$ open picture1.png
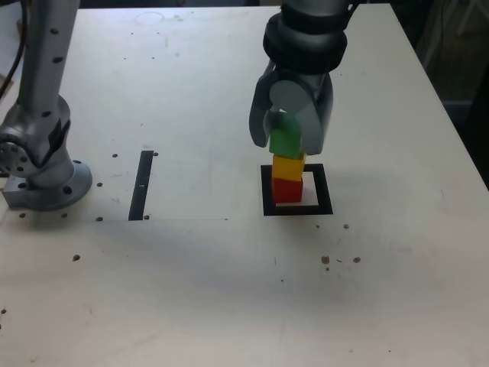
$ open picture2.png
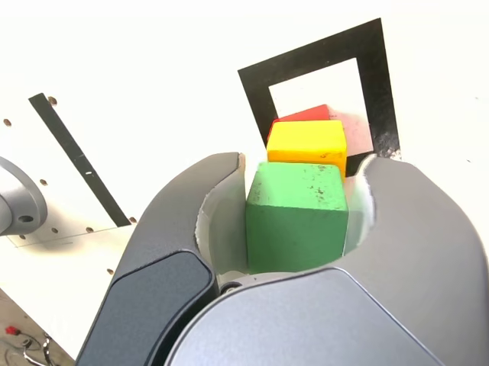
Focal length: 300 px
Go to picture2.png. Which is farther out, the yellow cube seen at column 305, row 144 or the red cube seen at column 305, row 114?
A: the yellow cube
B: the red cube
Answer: B
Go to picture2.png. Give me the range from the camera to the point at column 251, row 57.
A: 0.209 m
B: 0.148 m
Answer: A
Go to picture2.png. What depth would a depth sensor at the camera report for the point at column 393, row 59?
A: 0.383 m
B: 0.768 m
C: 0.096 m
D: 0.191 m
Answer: D
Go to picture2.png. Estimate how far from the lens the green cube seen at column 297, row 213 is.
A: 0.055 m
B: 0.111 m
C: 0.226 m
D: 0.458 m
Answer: B
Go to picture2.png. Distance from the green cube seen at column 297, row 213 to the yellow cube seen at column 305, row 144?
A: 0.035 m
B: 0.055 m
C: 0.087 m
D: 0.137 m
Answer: B
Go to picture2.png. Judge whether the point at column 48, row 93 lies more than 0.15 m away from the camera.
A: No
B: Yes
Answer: B
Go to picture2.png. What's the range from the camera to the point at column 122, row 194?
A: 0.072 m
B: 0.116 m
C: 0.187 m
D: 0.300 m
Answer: D
